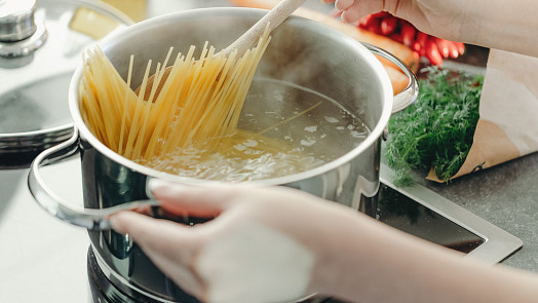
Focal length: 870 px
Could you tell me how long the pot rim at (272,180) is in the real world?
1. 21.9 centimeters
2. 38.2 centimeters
1

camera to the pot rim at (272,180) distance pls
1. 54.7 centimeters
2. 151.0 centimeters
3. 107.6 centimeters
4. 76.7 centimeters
1

